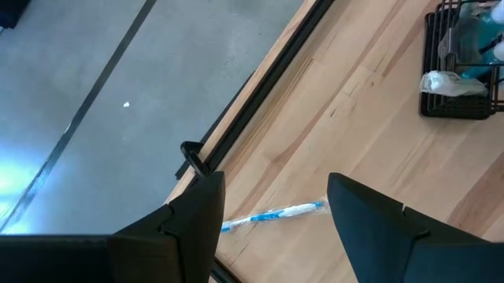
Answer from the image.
Query: Would pushing the toothbrush located at (294,211) to the left, as seen from the camera, move it toward the blue bottle located at (491,57)?
Result: no
Query: If the toothbrush located at (294,211) tows the blue bottle located at (491,57) behind it, which way is the pair heading in the image, left or right?
Result: left
Query: To stretch a string straight from the camera to one object, which needs the shorter string, the toothbrush located at (294,211) or the blue bottle located at (491,57)?
Result: the blue bottle
